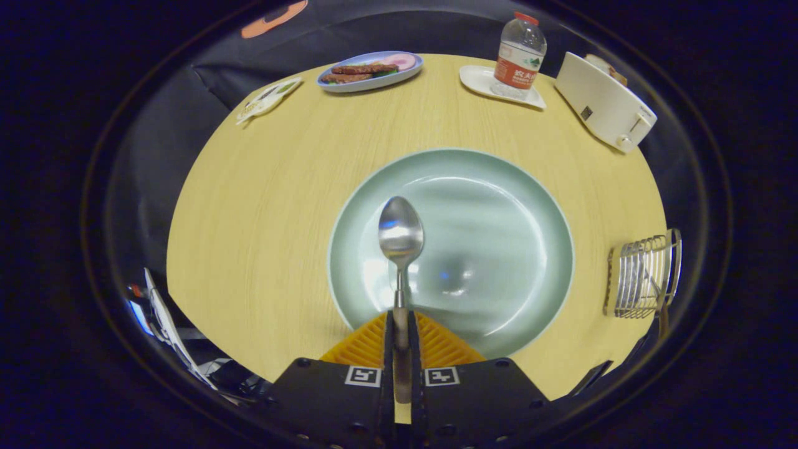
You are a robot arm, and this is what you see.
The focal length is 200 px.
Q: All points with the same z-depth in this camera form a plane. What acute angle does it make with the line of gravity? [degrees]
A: 73
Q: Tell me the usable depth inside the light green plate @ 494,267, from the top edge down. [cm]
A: 2.2
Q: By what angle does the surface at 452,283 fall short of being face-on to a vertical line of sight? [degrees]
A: 0
